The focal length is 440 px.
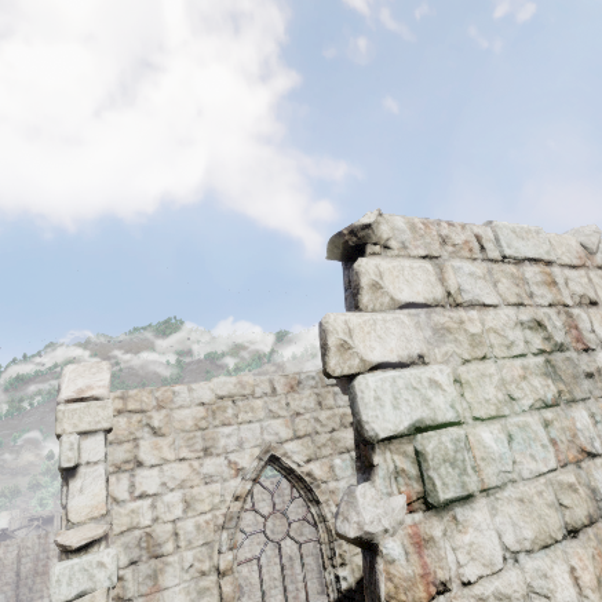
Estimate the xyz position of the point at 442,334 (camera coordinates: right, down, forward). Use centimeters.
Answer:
(102, 24, 305)

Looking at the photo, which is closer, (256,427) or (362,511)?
(362,511)

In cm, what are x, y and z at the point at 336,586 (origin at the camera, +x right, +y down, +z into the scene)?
(64, 479, 752)

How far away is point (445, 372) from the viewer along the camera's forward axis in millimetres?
2845

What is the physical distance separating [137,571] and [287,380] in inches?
141

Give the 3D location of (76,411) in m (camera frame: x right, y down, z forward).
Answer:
(-2.62, 1.30, 5.63)

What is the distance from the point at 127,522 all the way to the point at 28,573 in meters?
30.8

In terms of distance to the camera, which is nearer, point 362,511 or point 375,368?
point 362,511

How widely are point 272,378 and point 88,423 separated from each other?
341cm

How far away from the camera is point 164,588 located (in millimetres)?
6625

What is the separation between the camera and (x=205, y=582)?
22.4 feet

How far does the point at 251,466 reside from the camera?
7.61 meters

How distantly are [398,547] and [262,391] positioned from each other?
237 inches

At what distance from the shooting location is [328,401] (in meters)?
8.67

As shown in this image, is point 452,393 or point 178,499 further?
point 178,499

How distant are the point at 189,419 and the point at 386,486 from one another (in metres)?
5.71

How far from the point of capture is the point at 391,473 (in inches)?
98.2

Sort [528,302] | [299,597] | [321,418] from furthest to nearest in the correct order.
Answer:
1. [299,597]
2. [321,418]
3. [528,302]

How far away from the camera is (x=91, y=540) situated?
196 inches

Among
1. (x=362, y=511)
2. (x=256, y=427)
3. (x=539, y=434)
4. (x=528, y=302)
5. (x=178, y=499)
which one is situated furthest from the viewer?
(x=256, y=427)

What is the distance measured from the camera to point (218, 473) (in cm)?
746

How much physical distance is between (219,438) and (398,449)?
562cm

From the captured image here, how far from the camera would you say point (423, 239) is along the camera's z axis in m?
3.35
